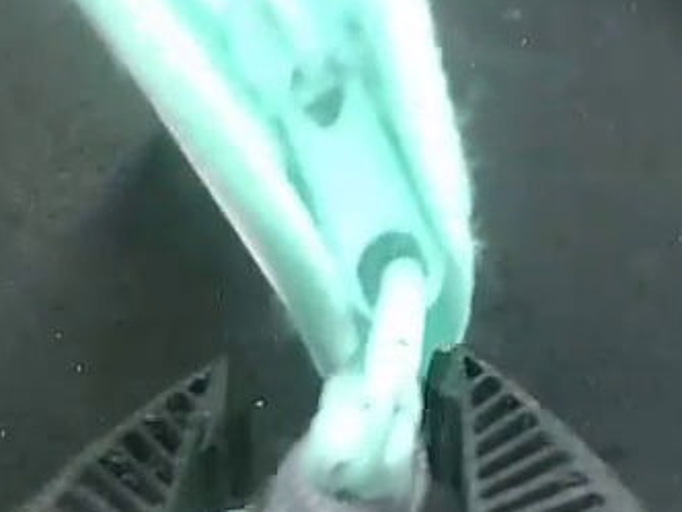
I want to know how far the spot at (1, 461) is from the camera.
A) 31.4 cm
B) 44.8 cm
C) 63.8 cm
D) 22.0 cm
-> D
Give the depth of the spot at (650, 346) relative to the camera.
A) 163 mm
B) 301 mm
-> B
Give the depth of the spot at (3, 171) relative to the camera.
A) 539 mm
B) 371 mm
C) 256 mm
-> C
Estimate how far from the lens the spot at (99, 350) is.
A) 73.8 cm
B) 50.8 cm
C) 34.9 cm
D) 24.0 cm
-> D
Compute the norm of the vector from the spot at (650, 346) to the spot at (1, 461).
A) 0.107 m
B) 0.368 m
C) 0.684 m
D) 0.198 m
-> D
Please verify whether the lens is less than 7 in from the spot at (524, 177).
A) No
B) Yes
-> A
